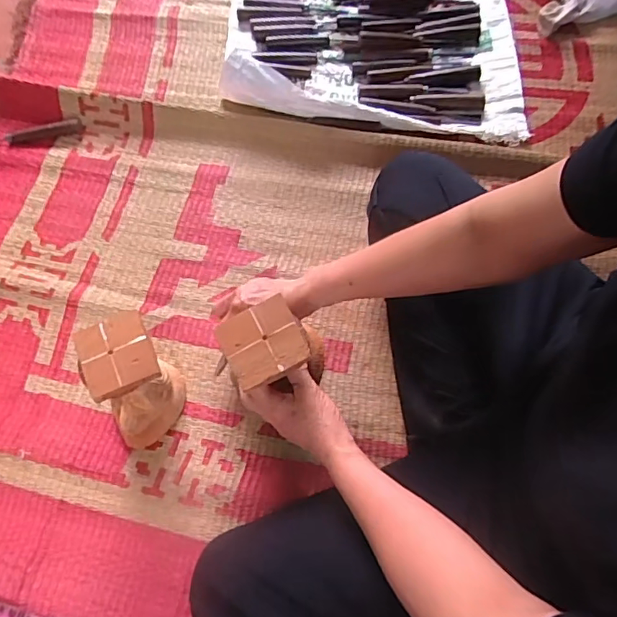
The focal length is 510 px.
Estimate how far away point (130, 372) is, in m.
0.535
